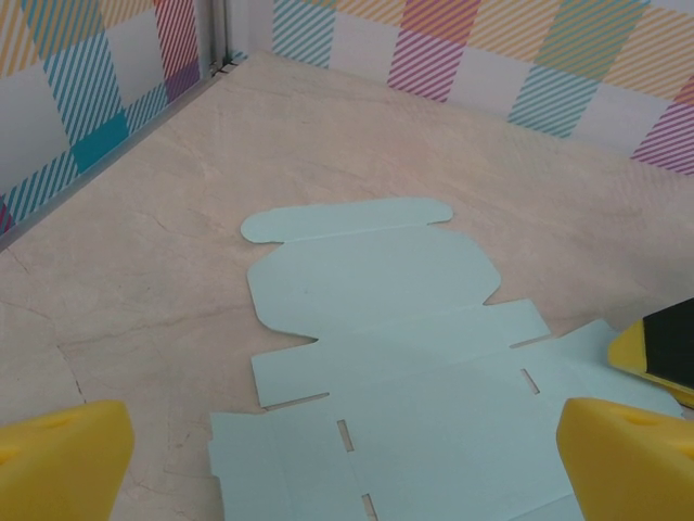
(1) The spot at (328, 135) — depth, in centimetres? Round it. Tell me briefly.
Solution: Maybe 49 cm.
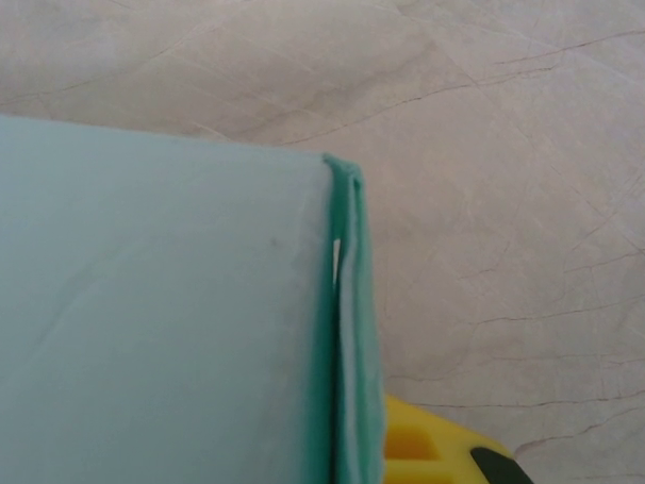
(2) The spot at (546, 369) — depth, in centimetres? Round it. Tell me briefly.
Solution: Maybe 13 cm.
